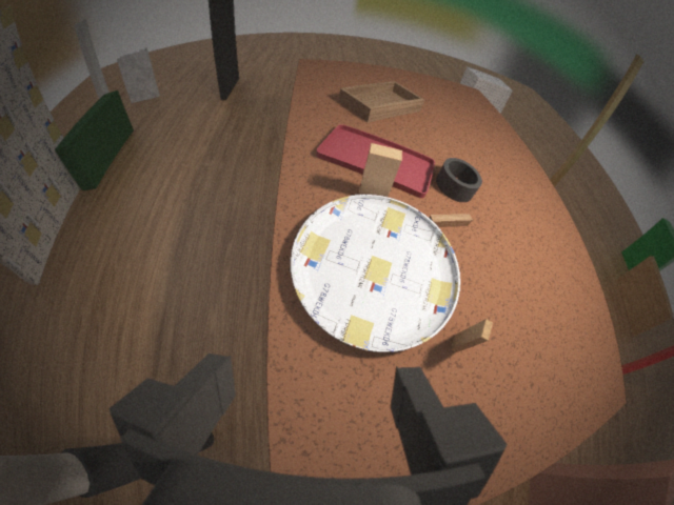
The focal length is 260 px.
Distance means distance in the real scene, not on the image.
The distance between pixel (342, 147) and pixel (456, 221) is 301 mm.
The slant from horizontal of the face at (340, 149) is 0°.
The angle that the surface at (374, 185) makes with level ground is 90°.
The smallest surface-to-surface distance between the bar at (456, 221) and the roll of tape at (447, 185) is 49 mm.
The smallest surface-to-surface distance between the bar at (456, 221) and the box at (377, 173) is 88 mm.
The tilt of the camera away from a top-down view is 31°.
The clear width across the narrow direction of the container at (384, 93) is 119 mm.
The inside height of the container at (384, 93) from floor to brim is 36 mm.
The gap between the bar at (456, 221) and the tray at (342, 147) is 59 mm.
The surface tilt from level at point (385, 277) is 0°.
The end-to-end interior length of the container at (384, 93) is 210 mm.
